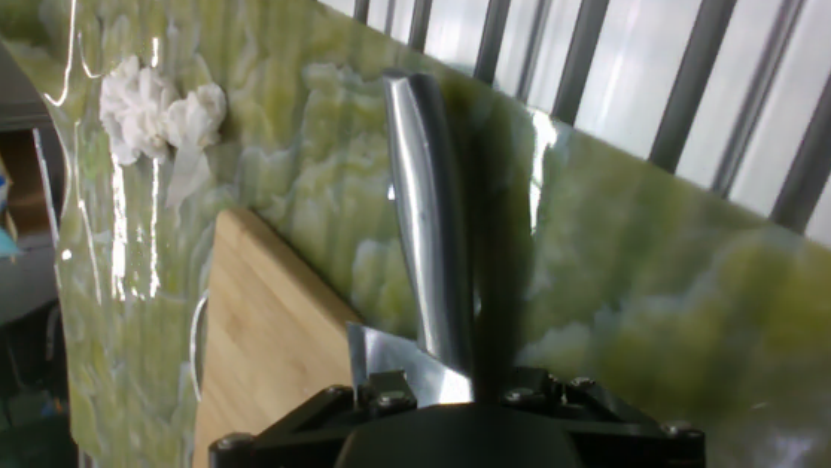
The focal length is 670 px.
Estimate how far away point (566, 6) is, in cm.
22.3
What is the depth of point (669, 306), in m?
0.213
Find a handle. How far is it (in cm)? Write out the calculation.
Location: (426, 170)
Edges: (413, 73), (450, 366)
Size in the image = sqrt((450 - 413)^2 + (366 - 73)^2) = 295 px
True size: about 11.2 cm
Depth = focal length * true size / size in the image = 670 * 11.2 / 295 = 25.4 cm
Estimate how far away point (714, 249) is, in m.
0.200
